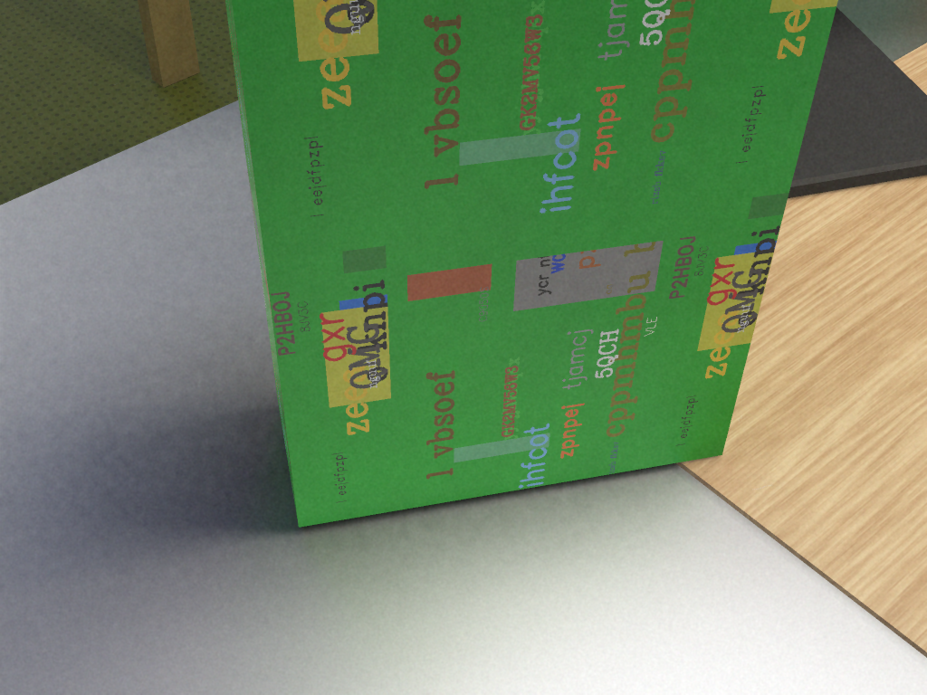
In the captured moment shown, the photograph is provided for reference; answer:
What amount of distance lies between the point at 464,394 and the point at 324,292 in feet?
0.216

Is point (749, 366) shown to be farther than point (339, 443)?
Yes

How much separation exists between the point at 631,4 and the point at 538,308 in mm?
100

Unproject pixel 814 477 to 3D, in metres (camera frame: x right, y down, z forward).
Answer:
(0.126, 0.047, 0.431)

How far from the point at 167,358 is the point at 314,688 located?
0.160 metres

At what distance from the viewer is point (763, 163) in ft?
1.131

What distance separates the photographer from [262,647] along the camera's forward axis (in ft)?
1.246

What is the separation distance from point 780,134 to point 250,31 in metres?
0.152

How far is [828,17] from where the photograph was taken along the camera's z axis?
31.5cm

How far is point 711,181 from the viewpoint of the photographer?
34.5 centimetres

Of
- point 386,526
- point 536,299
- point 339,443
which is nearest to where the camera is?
point 536,299

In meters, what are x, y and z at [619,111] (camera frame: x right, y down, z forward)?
(0.042, -0.063, 0.320)

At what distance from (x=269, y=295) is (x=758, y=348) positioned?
0.224 meters

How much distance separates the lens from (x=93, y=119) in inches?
85.86

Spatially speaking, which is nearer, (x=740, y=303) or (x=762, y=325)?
(x=740, y=303)

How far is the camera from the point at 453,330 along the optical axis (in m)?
0.362

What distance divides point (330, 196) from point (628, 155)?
8.3 centimetres

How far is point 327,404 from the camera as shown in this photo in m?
0.372

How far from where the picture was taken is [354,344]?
1.171ft

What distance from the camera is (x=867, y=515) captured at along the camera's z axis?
41.9cm

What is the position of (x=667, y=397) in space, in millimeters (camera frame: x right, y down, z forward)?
(69, 17, 407)

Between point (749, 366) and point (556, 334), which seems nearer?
point (556, 334)

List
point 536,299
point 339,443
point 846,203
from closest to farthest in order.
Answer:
point 536,299
point 339,443
point 846,203
